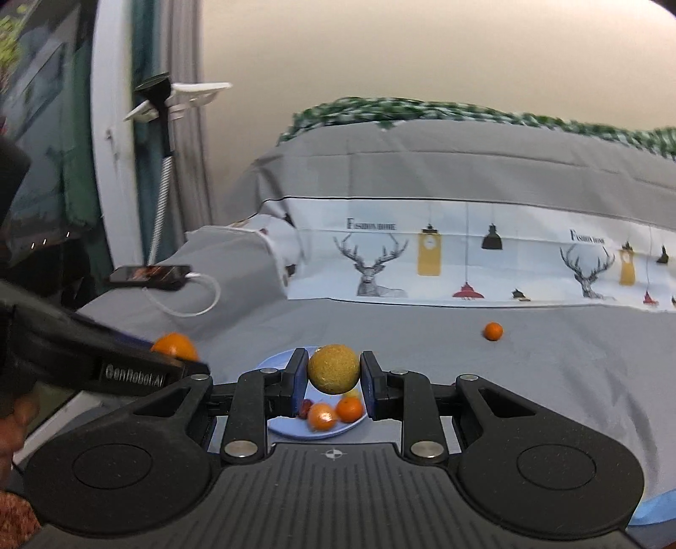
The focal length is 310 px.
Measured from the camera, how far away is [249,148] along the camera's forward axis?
1066 mm

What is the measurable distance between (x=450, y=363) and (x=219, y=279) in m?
0.438

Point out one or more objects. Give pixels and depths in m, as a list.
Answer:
- round yellow-brown fruit (333, 368): 0.128 m

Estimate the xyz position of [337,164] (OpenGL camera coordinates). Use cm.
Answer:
(0.5, 32.7, -82.4)

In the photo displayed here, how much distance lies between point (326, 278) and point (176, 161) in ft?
1.992

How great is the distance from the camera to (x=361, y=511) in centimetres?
4.1

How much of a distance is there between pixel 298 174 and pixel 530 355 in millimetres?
725

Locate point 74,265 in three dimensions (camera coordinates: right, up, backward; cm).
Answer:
(-141.6, 9.6, -128.6)

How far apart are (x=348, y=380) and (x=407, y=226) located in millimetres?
720

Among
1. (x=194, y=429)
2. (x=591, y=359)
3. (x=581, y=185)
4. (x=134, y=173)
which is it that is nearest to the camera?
(x=194, y=429)

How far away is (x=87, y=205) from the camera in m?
1.108

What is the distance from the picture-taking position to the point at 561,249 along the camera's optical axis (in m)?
0.677

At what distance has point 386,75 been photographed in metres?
0.835

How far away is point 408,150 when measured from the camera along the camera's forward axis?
76.5cm

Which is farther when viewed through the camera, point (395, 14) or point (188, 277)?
point (395, 14)

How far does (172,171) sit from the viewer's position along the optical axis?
0.868 metres

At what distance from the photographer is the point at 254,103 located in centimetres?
99.1

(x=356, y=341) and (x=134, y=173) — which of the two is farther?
(x=134, y=173)
